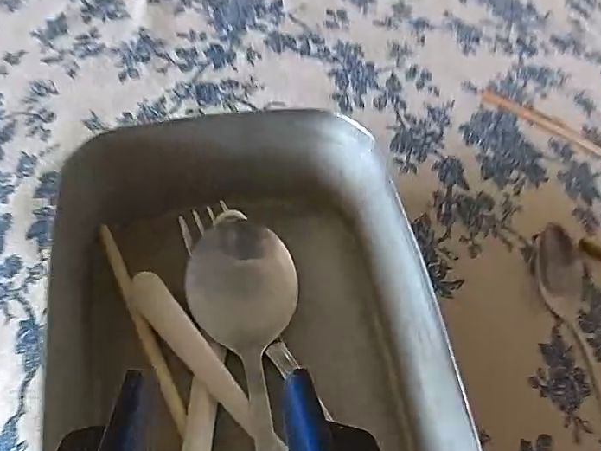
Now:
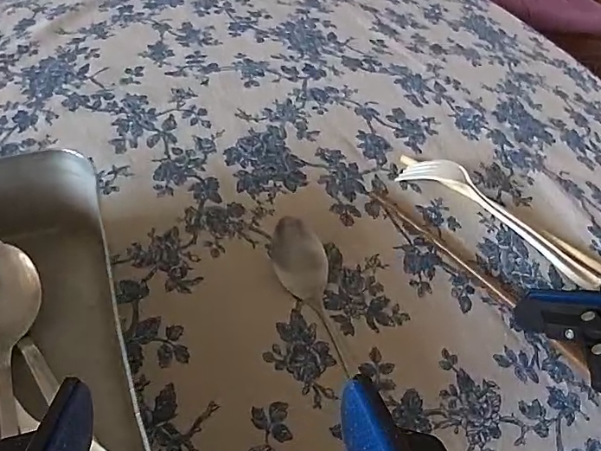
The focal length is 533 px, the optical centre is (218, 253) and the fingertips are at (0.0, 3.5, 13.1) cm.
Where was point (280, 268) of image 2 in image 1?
[542, 280]
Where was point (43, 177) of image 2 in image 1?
[292, 142]
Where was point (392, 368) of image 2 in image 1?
out of view
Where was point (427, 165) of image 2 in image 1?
out of view
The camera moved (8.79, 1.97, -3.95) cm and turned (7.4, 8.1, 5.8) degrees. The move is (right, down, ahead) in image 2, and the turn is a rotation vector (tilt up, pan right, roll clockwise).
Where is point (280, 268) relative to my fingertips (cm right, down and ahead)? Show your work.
Same point in image 1: (542, 280)
Lens distortion: too large to triangulate
Estimated depth ≈ 27.0 cm
Right of the camera = (x - centre x) * depth / focal length = (280 - 218) * 27.0 / 533 = 3.1 cm
Down from the camera = (y - centre y) * depth / focal length = (268 - 253) * 27.0 / 533 = 0.8 cm
From the fingertips = (right, down, depth) - fingertips = (3.1, 0.8, 27.0) - (0.0, 3.5, 13.1) = (3.1, -2.7, 13.9) cm
Between the fingers? no
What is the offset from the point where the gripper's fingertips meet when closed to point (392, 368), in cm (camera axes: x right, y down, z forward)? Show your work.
Same point in image 1: out of view, so can't triangulate
Estimated depth ≈ 23.4 cm
Right of the camera ≈ 8.0 cm
Down from the camera ≈ 5.3 cm
From the fingertips = (right, down, depth) - fingertips = (8.0, 5.3, 23.4) - (0.0, 3.5, 13.1) = (8.0, 1.8, 10.3) cm
Between the fingers? no
